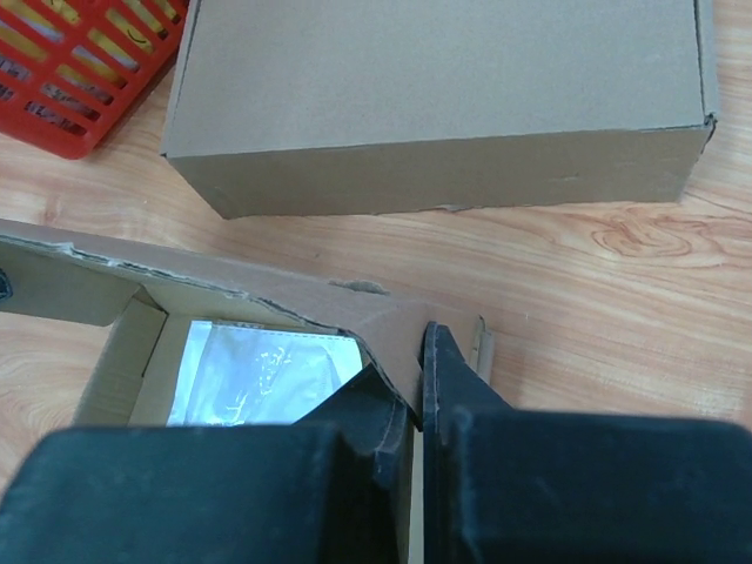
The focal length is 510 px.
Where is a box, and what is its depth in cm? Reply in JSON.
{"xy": [361, 106], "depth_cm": 23.7}
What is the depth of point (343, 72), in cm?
24.4
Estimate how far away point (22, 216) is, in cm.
35.7
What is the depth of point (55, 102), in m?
0.31
